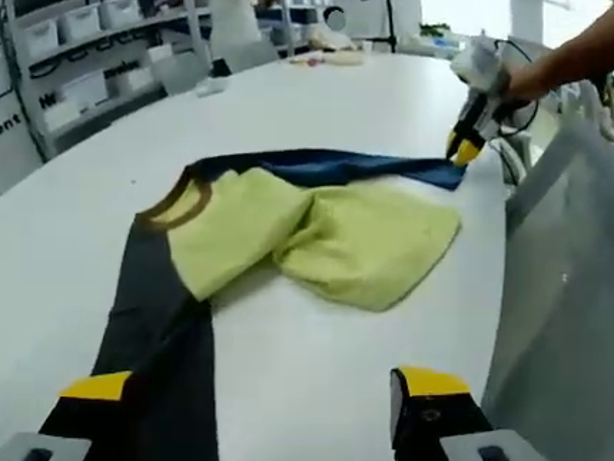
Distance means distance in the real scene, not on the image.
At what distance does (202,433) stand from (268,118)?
666 mm

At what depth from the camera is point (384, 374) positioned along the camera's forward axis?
20.9cm

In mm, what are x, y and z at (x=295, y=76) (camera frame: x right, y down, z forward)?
(-32, -630, 1136)

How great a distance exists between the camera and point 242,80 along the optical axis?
3.838 ft

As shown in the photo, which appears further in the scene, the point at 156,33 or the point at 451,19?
the point at 451,19

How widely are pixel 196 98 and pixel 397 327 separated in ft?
3.50

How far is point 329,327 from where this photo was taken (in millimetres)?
248

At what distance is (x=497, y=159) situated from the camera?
475mm

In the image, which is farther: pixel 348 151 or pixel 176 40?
pixel 176 40

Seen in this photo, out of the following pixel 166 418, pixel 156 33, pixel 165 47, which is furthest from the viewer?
pixel 156 33

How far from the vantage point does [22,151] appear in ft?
5.03

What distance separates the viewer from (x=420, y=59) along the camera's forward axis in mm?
1551

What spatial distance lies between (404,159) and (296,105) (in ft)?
1.41

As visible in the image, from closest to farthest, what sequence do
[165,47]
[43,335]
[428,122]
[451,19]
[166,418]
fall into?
[166,418] → [43,335] → [428,122] → [165,47] → [451,19]

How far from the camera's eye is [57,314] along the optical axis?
255 mm

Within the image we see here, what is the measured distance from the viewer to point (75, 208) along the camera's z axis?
442mm

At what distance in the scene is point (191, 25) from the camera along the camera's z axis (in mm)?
1997

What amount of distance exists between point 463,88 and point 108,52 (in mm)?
2793

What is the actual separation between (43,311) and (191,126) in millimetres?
593

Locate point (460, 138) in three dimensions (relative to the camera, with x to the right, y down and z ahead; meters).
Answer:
(0.254, -0.149, 0.438)

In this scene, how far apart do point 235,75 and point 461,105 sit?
1.10 m

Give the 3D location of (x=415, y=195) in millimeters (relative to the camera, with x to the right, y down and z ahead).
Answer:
(149, -47, 395)

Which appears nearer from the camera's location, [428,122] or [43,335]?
[43,335]
